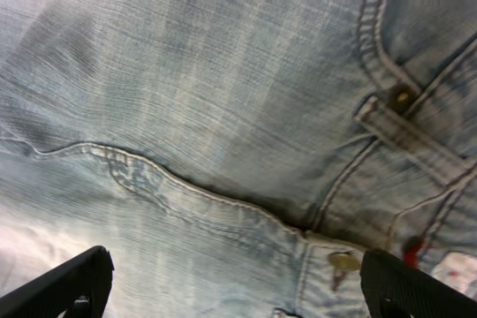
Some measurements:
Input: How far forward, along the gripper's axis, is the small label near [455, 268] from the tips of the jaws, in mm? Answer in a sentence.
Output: Moving straight along its axis, the tool tip reaches the level of the small label near [455, 268] after 44 mm.
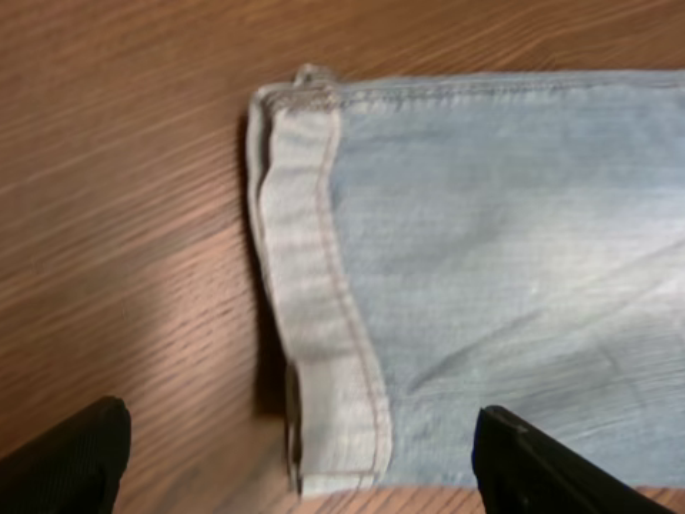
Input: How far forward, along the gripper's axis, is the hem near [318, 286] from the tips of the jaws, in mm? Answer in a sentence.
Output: Moving straight along its axis, the tool tip reaches the level of the hem near [318, 286] after 117 mm.
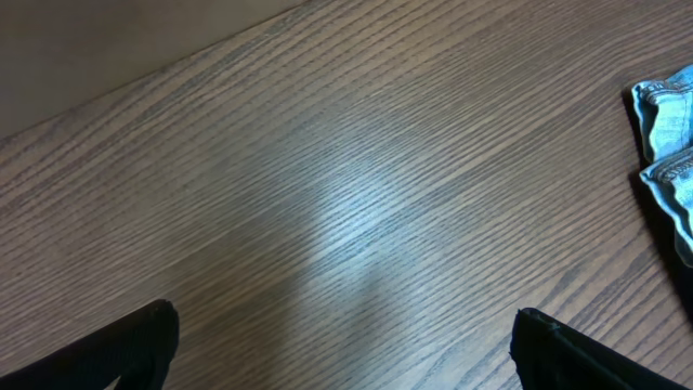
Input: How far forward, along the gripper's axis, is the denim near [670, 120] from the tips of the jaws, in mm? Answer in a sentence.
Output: Moving straight along its axis, the tool tip reaches the level of the denim near [670, 120] after 176 mm.
